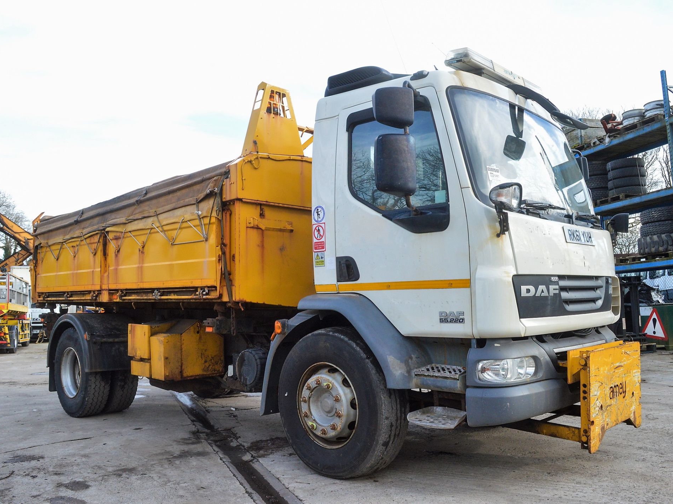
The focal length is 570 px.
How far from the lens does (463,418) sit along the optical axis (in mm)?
3707

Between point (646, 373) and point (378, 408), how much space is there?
7.33 m

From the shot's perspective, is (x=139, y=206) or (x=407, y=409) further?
(x=139, y=206)

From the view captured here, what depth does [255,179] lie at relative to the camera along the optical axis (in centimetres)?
518

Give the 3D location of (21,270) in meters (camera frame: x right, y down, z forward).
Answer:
(-15.90, 0.95, 28.94)

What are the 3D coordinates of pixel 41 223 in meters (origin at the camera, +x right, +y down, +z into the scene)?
(-4.47, -0.44, 8.70)

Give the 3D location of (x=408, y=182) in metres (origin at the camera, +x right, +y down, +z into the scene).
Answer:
(0.45, -0.44, 3.59)

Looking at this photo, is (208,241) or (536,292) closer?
(536,292)

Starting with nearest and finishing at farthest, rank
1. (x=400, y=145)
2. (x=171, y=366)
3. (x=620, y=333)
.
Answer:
(x=400, y=145)
(x=171, y=366)
(x=620, y=333)

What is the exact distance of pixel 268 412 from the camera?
4719 millimetres

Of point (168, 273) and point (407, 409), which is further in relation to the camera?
point (168, 273)

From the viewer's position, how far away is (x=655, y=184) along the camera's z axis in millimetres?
25012

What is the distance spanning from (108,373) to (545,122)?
5.78m

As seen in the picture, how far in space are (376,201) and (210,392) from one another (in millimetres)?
3675

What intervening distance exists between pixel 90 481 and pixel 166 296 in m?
2.03

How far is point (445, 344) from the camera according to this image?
3.87 m

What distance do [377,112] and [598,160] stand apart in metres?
13.0

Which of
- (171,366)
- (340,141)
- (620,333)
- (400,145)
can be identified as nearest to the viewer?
(400,145)

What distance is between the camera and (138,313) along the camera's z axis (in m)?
7.19

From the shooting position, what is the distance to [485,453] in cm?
487

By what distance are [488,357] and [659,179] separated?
26.4 m

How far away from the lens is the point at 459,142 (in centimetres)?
376

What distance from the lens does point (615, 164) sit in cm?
1363
